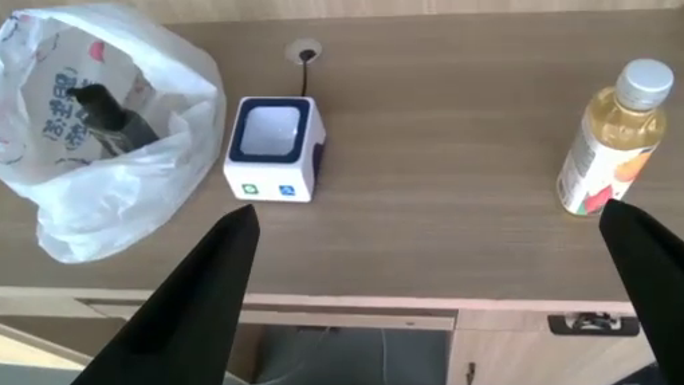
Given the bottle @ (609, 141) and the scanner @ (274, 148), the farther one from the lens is the scanner.
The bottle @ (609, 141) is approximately 2.7 inches in width.
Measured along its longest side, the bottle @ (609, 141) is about 6.7 inches.
